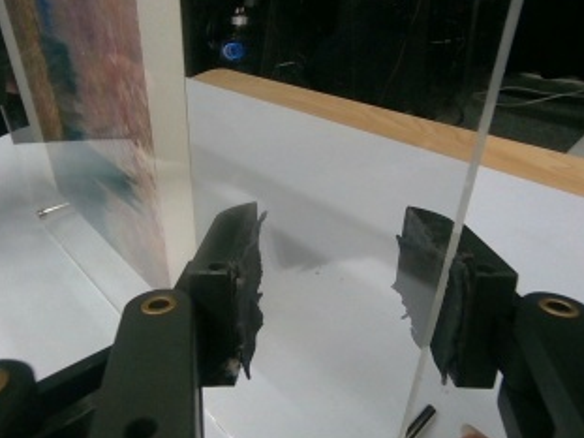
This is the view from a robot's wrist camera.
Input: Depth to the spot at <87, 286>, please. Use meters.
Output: 0.274 meters
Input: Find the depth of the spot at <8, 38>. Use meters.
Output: 0.228 meters
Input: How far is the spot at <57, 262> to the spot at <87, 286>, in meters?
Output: 0.045 meters
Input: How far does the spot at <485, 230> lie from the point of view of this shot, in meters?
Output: 0.270 meters
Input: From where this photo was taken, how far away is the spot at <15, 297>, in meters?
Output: 0.273 meters
